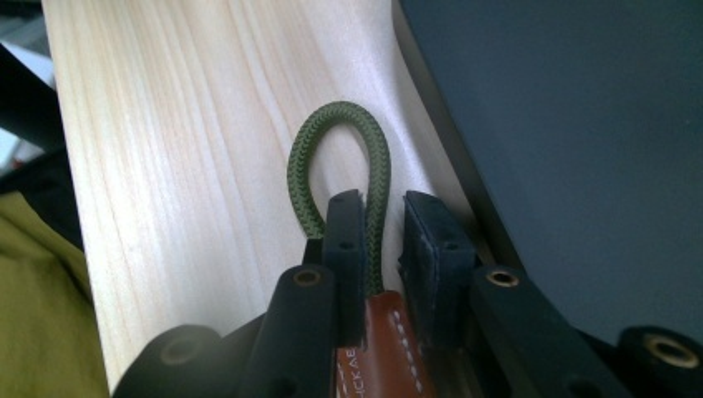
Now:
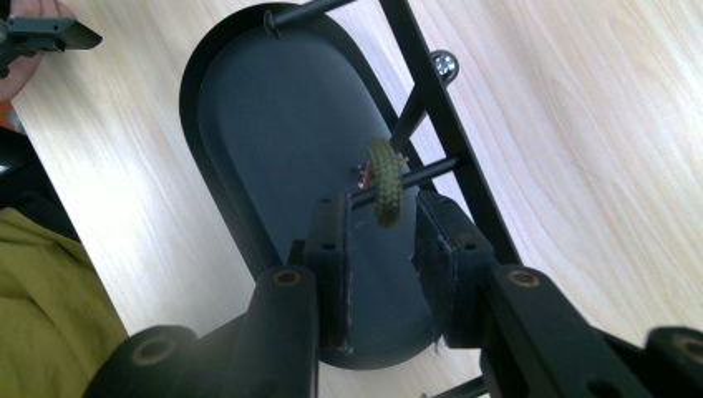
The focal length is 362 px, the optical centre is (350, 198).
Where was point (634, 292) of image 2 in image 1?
out of view
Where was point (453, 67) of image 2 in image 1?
moved
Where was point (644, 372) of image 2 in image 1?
on the gripper
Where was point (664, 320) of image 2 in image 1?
out of view
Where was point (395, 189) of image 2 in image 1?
moved
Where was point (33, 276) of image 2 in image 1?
out of view
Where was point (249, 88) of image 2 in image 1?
out of view
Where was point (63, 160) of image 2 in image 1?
[95, 74]
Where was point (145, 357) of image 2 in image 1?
on the gripper
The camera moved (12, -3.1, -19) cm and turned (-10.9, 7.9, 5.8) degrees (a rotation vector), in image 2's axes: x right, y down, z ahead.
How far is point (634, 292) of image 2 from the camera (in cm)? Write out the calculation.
In image 1: out of view, so can't triangulate
Depth by eye ~ 29.8 cm
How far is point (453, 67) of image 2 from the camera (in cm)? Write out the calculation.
In image 1: it moved, so can't triangulate
Depth by eye ~ 12.4 cm
